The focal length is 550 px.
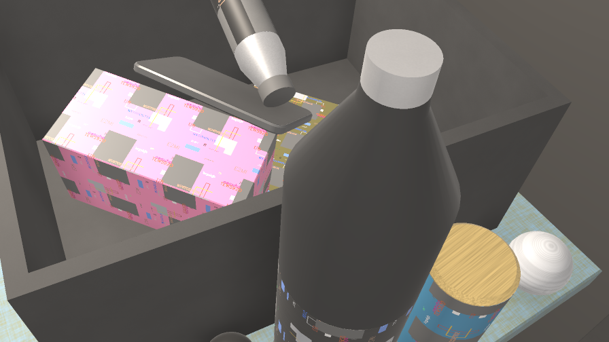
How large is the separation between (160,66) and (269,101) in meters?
0.109

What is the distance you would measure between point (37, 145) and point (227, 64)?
218 mm

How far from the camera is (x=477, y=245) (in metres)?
0.384

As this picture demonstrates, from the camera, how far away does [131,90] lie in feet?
1.489

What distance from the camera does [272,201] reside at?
0.337 meters

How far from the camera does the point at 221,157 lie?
1.419 feet

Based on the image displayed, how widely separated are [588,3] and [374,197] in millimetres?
684

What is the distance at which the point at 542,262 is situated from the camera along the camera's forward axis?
1.517ft

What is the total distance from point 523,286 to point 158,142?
33.3cm

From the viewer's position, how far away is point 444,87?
0.535 meters

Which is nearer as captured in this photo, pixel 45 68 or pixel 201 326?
pixel 201 326

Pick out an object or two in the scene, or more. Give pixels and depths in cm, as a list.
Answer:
- ball [542, 262]: 46.2 cm
- phone [223, 93]: 47.7 cm
- bottle [256, 48]: 46.3 cm
- can [464, 288]: 36.2 cm

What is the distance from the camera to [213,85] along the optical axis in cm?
48.8

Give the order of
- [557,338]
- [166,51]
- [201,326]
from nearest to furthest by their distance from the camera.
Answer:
1. [201,326]
2. [166,51]
3. [557,338]

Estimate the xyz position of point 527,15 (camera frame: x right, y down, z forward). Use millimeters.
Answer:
(347, -242, 853)

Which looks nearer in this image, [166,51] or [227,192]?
[227,192]

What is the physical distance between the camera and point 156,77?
18.70 inches

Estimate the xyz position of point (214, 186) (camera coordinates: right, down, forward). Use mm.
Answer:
(-69, 12, 418)
